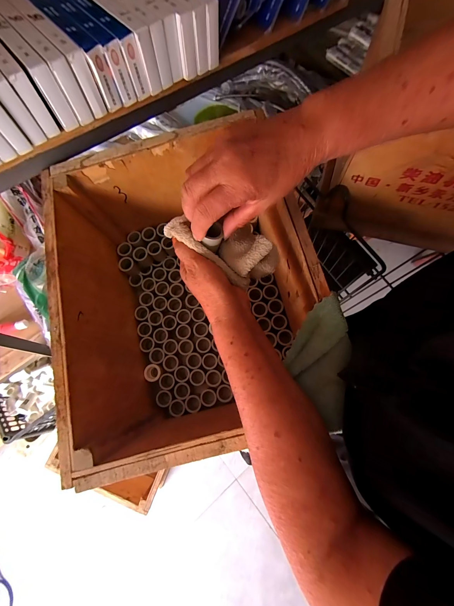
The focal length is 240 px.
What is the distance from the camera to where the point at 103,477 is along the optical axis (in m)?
0.263

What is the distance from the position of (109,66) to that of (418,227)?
0.531 metres

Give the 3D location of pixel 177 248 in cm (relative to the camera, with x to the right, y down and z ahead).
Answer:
(-5.6, -6.1, 27.4)

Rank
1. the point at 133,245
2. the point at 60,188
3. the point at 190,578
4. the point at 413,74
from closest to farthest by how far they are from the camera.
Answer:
the point at 413,74, the point at 60,188, the point at 133,245, the point at 190,578

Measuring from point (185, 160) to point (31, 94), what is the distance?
19.7cm

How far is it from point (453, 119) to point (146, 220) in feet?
1.555

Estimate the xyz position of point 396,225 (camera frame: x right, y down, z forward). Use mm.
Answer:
(305, -139, 436)

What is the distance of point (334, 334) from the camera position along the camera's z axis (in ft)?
0.880

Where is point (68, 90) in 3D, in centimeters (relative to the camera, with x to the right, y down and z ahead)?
(-20.3, -27.2, 31.2)

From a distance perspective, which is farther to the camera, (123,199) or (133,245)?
(133,245)

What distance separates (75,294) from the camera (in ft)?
1.142

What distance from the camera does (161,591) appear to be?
3.509 feet

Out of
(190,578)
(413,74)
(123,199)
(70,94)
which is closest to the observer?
(413,74)

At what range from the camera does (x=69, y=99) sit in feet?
1.045

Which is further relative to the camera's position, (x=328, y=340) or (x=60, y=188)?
(x=60, y=188)

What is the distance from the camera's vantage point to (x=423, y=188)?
1.172ft

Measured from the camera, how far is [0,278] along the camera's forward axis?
727 mm

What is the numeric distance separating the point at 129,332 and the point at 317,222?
0.432 metres

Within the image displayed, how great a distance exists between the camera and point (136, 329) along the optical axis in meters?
0.513

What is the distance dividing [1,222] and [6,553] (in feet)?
4.523

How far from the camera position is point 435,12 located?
378mm

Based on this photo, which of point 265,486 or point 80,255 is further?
point 80,255

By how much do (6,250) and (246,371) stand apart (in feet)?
2.887
